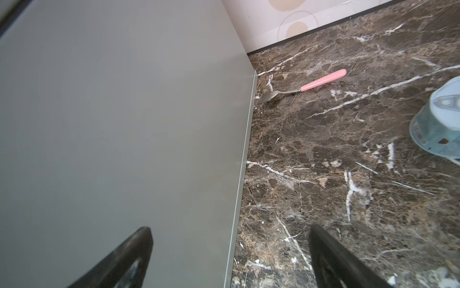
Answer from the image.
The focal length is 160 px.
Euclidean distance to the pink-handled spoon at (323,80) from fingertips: 34 centimeters
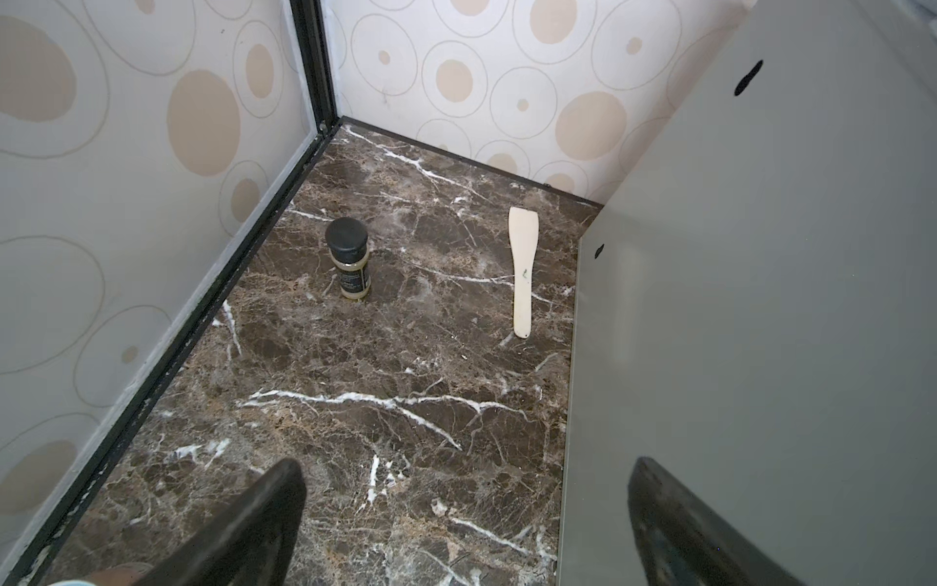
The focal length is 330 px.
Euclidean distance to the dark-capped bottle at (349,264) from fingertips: 29 centimeters
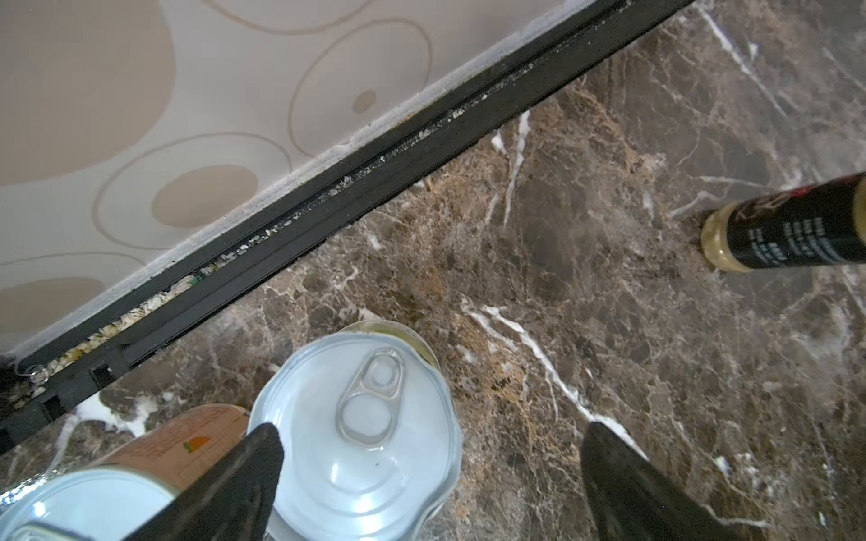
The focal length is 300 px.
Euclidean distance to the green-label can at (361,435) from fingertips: 3 centimeters
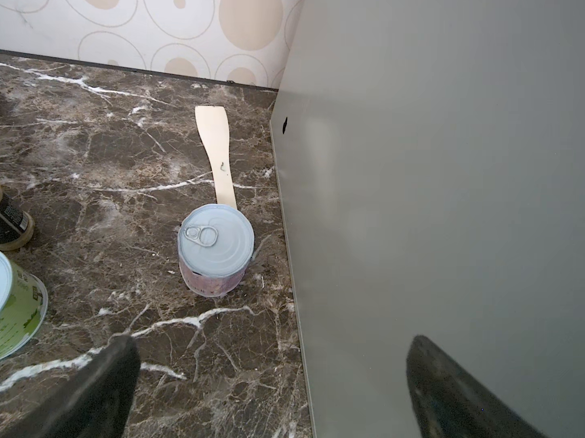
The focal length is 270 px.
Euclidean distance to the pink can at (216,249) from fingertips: 18 centimeters
